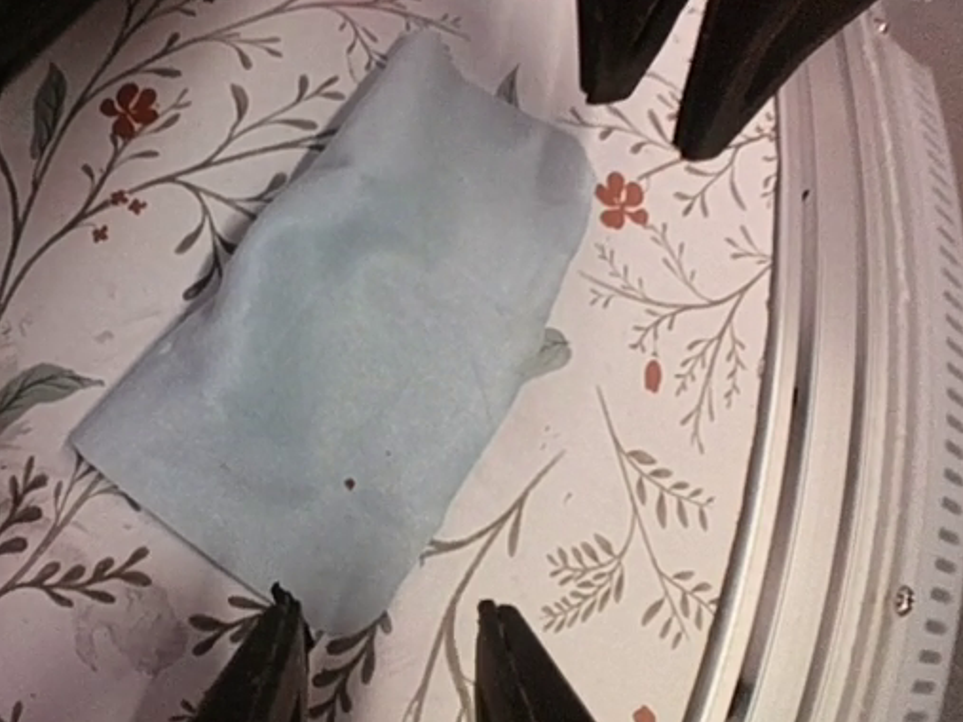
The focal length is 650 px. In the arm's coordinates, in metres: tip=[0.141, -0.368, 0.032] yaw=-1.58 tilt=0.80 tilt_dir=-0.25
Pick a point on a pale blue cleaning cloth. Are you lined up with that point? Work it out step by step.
Pale blue cleaning cloth: at (304, 426)
Going straight down, the gripper lands at: (355, 605)
Error right in the picture ≈ -0.010 m
Error up in the picture ≈ 0.037 m
Picture right, in the arm's axes = (cos(yaw), sin(yaw)) = (cos(-1.58), sin(-1.58)) = (-0.009, -1.000)
Picture up, in the arm's axes = (-sin(yaw), cos(yaw)) = (1.000, -0.009)
Move = error right × picture right + error up × picture up = -0.010 × (-0.009, -1.000) + 0.037 × (1.000, -0.009) = (0.037, 0.010) m
Target = tip + move = (0.141, -0.368) + (0.037, 0.010) = (0.178, -0.358) m
Distance to move = √(0.037² + 0.010²) = 0.038 m
Lined up (within 0.02 m)? 0.038 ≥ 0.02, so no
